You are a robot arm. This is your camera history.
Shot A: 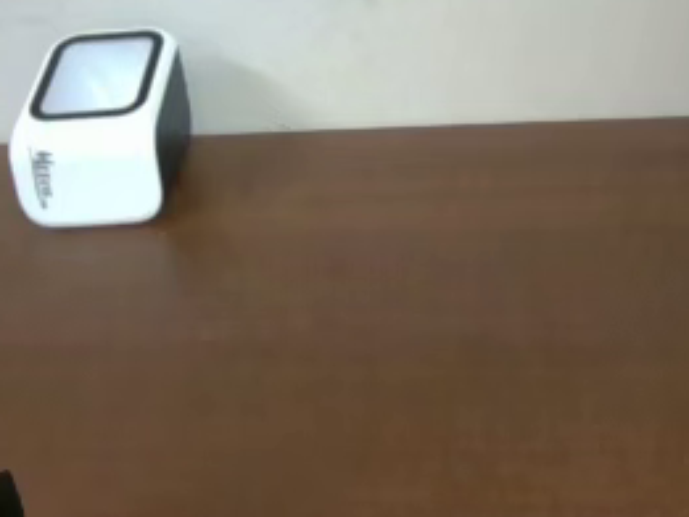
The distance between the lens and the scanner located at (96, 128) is 52.4 centimetres.
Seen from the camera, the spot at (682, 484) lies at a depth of 31.1 centimetres.
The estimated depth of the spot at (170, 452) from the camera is 36.6 centimetres.
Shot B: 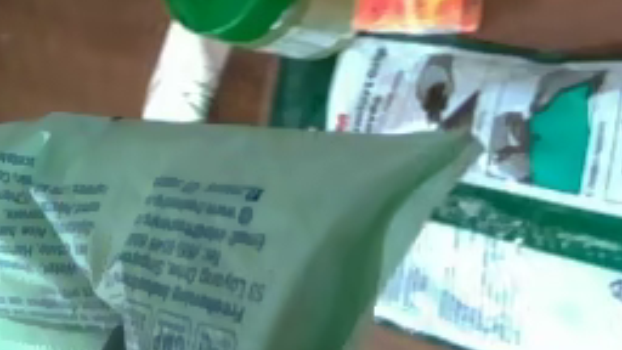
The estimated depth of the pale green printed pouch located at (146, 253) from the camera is 8.2 centimetres.
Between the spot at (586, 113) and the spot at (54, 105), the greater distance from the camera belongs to the spot at (54, 105).
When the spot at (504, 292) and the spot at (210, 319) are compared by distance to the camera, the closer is the spot at (210, 319).
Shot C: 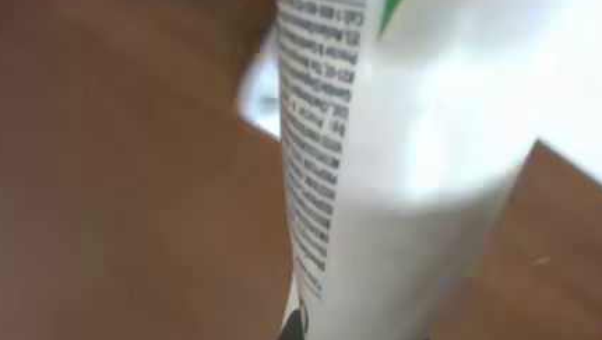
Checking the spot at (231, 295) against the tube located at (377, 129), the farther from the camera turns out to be the spot at (231, 295).
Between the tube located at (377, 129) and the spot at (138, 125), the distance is 34.0 centimetres.
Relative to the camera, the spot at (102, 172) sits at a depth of 35.3 centimetres.
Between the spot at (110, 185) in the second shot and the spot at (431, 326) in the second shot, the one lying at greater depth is the spot at (431, 326) in the second shot.
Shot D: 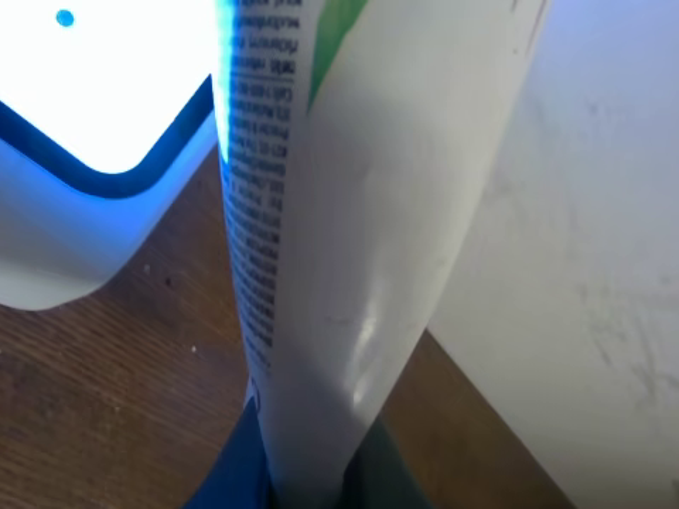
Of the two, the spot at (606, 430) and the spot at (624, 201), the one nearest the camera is the spot at (624, 201).
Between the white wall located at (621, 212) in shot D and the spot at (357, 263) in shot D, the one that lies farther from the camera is the white wall located at (621, 212) in shot D.
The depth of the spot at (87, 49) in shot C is 37.8 centimetres.
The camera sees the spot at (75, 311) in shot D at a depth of 16.0 centimetres.
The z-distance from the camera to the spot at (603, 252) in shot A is 45.6 centimetres.
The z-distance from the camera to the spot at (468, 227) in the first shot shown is 49.3 centimetres.
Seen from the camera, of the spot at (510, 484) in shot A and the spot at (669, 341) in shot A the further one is the spot at (669, 341) in shot A.
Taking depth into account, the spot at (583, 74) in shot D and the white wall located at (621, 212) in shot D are 7.5 centimetres apart.
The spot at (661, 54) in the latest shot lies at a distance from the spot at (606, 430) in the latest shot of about 35.4 centimetres.
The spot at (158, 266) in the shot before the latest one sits 34.0 centimetres from the camera.
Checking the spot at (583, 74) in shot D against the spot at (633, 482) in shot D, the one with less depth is the spot at (583, 74) in shot D.
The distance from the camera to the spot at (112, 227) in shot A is 54.6 centimetres.
